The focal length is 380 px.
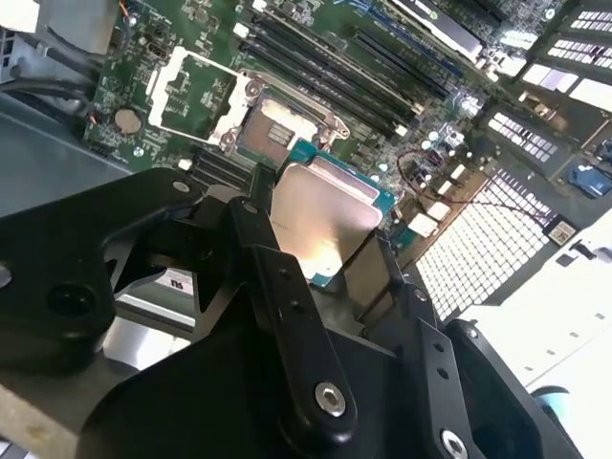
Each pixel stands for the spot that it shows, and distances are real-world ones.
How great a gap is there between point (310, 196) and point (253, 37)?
0.196 metres

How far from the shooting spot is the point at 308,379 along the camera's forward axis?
0.063 meters

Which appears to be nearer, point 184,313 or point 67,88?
point 184,313

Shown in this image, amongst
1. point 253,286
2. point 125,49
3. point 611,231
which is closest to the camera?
point 253,286

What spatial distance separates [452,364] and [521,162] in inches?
8.76

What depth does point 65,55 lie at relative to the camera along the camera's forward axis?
0.298 meters

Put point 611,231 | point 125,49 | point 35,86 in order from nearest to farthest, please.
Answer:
point 611,231 → point 125,49 → point 35,86

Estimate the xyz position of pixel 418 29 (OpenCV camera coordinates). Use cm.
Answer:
(6.6, -11.7, 21.9)

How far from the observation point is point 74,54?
29.7cm

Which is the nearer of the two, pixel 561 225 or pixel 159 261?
pixel 159 261

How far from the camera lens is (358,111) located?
0.310 meters

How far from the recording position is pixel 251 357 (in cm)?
7.4

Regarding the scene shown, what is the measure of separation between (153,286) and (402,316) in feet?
0.627

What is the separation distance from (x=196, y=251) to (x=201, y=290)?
1.1 cm

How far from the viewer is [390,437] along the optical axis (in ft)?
0.224

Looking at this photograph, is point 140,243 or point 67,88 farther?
point 67,88

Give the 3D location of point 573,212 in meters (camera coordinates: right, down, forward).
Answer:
(0.159, -0.010, 0.223)

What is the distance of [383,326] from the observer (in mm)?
113

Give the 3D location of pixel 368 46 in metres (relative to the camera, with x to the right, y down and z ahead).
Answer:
(0.048, -0.138, 0.284)

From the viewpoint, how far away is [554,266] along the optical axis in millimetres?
216

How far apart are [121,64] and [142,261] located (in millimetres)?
257

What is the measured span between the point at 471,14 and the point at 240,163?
214mm

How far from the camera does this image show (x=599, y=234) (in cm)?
20.4
